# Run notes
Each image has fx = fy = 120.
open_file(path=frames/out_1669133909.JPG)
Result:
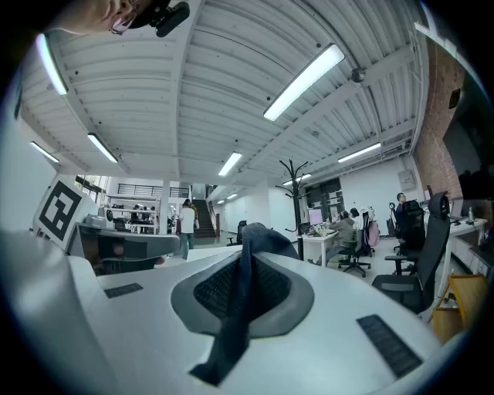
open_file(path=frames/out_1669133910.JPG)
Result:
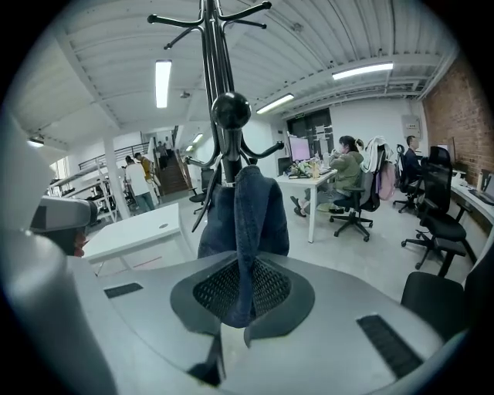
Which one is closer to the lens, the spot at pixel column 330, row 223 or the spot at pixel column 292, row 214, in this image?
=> spot at pixel column 330, row 223
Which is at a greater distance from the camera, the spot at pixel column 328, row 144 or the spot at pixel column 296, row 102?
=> spot at pixel column 328, row 144
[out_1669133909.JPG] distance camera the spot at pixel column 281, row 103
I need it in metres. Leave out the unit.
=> 1.18
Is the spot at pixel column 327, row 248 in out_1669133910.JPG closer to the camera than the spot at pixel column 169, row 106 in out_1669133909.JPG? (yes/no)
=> yes
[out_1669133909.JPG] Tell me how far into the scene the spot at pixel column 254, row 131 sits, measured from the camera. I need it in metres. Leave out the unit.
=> 2.22
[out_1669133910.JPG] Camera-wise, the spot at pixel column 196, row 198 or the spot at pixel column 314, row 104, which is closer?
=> spot at pixel column 196, row 198
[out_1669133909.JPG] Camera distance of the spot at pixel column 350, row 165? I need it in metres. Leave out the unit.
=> 3.39
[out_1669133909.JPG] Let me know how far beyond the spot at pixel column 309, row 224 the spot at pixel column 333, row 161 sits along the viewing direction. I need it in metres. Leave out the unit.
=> 0.84
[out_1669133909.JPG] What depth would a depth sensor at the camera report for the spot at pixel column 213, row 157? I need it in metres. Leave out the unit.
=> 3.11
